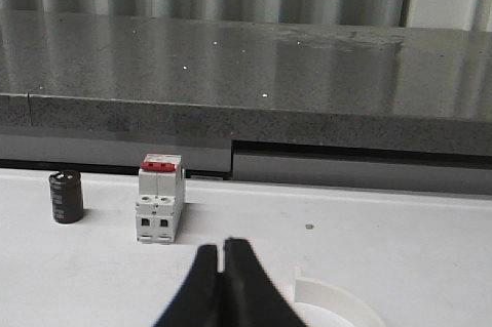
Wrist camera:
Could you tell me the width of the small dark cylinder?
2.8 centimeters
How long is the small dark cylinder, as best you can tell?
5.1 centimeters
